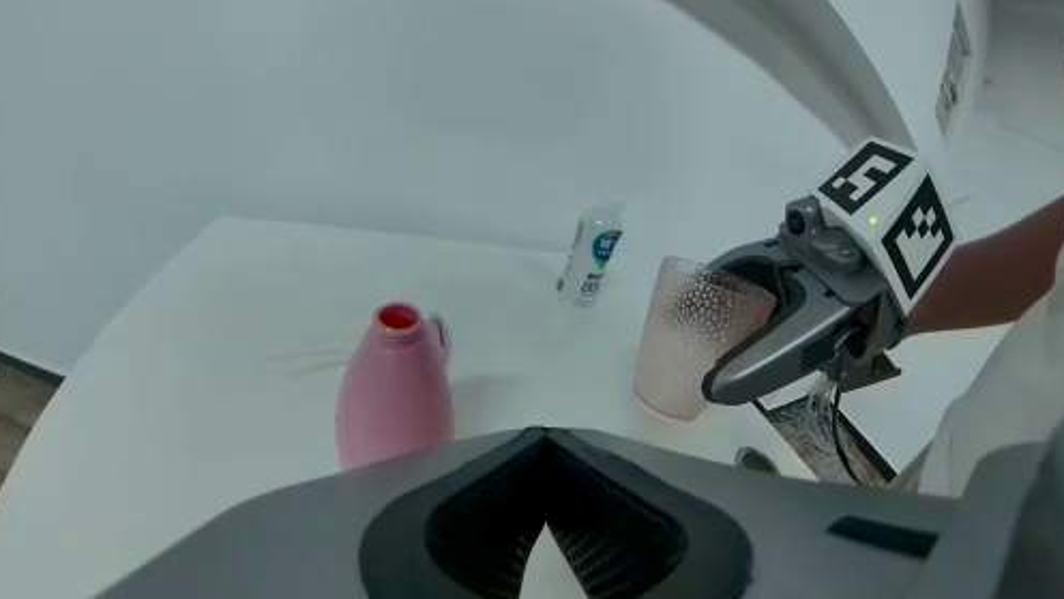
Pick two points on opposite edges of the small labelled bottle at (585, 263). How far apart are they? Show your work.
Real size: about 15.7 cm
Opposite edges: (571, 300), (609, 205)
Apparent size = sqrt((609 - 571)^2 + (300 - 205)^2) = 102 px
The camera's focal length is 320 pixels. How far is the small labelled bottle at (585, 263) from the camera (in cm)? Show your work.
Distance from the camera = focal length * real size / apparent size = 320 * 15.7 / 102 = 49.3 cm
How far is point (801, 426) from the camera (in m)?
1.60
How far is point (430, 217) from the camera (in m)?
0.60
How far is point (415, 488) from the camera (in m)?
0.06
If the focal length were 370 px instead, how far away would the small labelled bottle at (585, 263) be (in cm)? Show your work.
Distance from the camera = focal length * real size / apparent size = 370 * 15.7 / 102 = 57.0 cm
